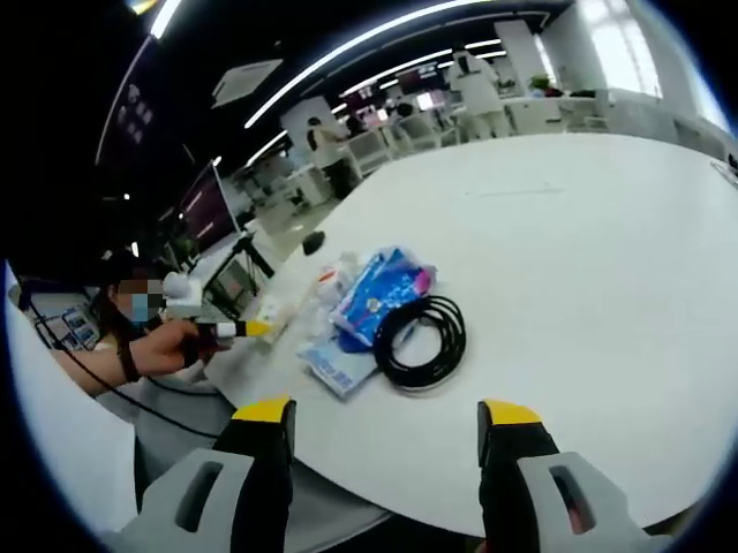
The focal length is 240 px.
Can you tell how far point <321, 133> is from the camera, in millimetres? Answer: ~2804 millimetres
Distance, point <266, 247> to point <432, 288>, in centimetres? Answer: ~192.7 centimetres
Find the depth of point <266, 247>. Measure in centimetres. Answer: ~192.2 centimetres
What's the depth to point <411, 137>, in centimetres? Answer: ~254.0 centimetres
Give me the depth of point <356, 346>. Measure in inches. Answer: ~12.4 inches
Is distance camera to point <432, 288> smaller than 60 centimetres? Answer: Yes
